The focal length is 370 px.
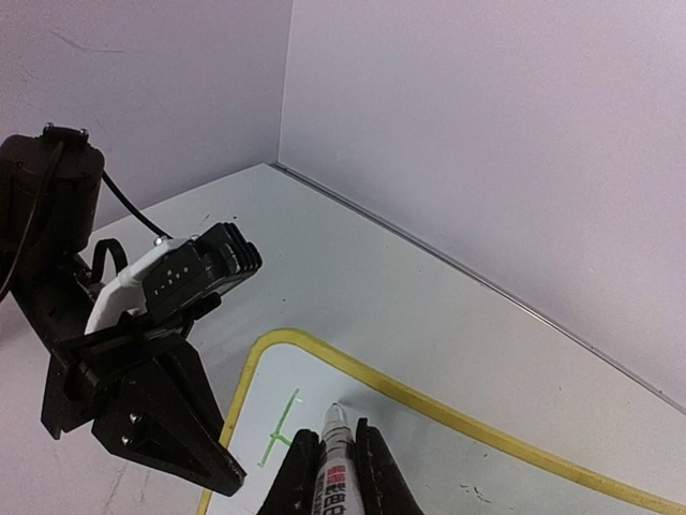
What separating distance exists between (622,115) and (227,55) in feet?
1.962

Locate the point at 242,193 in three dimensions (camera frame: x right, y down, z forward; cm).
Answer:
(-16.1, -11.5, 62.3)

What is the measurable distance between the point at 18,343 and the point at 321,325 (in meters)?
0.369

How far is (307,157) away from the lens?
721mm

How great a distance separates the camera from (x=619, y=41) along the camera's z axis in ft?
0.967

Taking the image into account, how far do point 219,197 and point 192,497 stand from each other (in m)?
0.470

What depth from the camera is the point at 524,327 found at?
17.97 inches

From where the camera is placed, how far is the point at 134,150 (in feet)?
1.655

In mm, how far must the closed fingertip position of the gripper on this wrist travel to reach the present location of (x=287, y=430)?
67

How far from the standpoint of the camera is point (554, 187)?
434 mm

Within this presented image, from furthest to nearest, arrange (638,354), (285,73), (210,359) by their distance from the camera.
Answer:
(285,73) > (638,354) > (210,359)

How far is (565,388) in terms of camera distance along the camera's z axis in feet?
1.252

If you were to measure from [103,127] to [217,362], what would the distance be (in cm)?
37.6

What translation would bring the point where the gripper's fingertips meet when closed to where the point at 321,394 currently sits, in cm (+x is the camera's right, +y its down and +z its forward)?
(-0.8, 0.4, 5.1)

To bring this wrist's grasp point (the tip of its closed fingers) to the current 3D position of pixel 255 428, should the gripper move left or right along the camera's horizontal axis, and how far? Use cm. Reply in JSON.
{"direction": "left", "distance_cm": 3.9}

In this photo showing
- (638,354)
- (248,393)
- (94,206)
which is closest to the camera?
(248,393)

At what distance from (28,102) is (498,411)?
2.235ft

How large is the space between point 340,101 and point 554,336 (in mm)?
514

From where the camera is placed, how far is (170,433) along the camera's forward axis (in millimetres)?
156

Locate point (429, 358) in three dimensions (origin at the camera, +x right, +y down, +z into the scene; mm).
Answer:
(108, 113, 404)

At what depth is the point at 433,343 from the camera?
16.62 inches

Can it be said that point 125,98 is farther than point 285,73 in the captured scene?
No

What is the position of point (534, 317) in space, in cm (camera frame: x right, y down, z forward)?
(28.8, 8.3, 47.8)

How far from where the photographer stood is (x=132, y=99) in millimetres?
457

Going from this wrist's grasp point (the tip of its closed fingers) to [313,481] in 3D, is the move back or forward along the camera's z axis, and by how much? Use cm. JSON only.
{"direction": "back", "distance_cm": 2.3}

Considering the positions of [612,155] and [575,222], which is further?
[575,222]

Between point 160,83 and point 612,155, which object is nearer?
point 612,155
